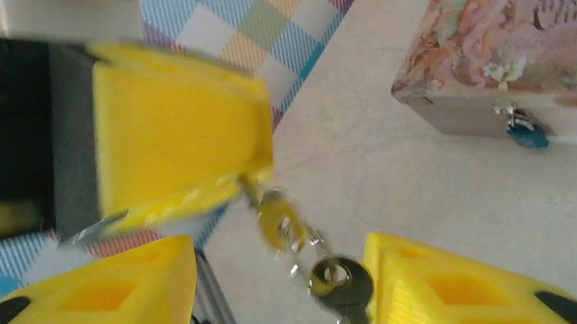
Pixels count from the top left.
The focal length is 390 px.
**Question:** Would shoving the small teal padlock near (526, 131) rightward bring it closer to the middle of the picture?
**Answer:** no

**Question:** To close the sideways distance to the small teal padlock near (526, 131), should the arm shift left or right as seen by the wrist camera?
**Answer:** right

